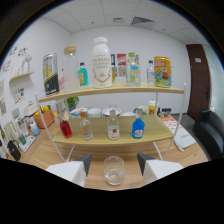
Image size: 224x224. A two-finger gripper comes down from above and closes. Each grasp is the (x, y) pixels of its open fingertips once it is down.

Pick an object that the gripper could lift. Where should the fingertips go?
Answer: [[100, 169], [127, 167]]

